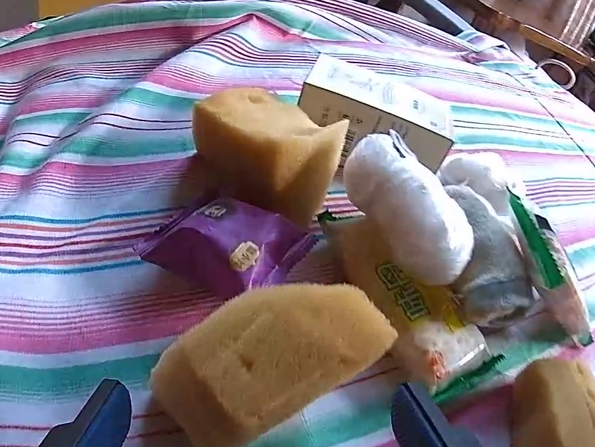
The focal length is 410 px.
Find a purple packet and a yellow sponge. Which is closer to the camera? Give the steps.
Purple packet: at (227, 245), depth ~ 16.4 cm
Yellow sponge: at (274, 349), depth ~ 10.6 cm
Comparison: 10.6 < 16.4
Closer: yellow sponge
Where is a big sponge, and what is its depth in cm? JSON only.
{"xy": [563, 435], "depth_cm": 13.2}
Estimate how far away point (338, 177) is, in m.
0.248
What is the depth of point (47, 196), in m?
0.190
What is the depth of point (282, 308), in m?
0.111
